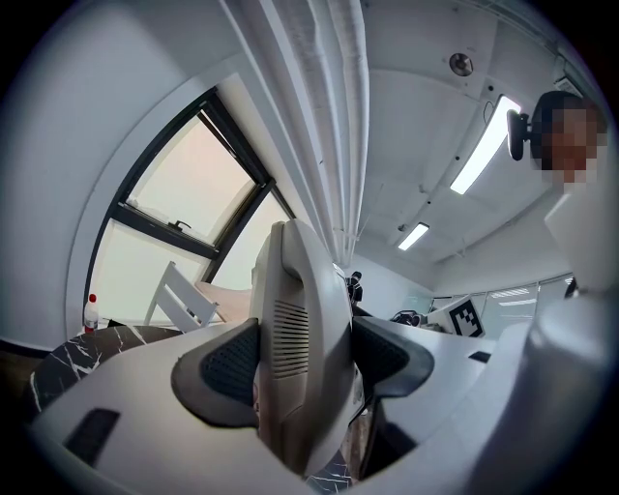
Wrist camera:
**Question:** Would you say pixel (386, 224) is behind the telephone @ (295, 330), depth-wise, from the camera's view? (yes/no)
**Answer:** yes

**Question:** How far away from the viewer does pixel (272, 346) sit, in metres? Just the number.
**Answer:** 0.081

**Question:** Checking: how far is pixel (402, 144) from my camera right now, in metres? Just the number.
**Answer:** 1.583

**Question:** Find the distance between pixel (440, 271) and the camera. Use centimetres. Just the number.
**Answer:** 372.7

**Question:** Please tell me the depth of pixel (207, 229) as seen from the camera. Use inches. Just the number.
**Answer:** 43.0

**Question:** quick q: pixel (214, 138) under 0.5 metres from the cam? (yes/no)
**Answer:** no

